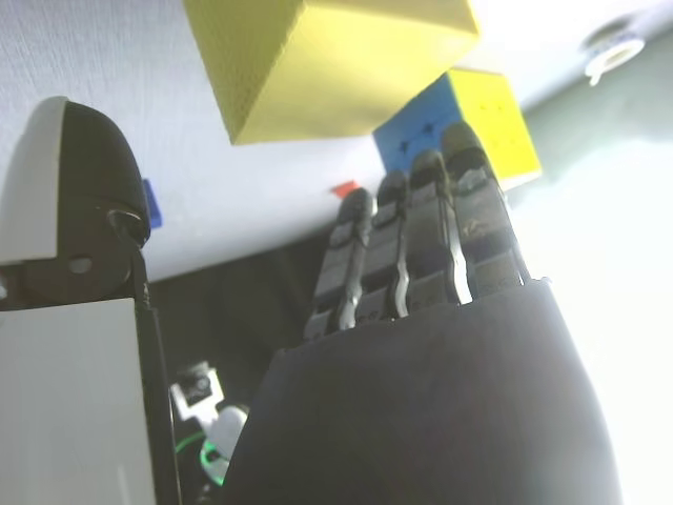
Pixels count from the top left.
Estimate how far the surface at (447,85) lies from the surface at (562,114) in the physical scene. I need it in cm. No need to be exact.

25 centimeters

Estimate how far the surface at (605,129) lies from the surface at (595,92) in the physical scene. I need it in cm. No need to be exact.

4 centimeters

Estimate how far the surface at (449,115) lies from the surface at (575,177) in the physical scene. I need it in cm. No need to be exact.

26 centimeters

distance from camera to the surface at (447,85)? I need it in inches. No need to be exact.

10 inches

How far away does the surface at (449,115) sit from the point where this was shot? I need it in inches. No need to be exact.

10 inches

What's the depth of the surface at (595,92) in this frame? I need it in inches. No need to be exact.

15 inches

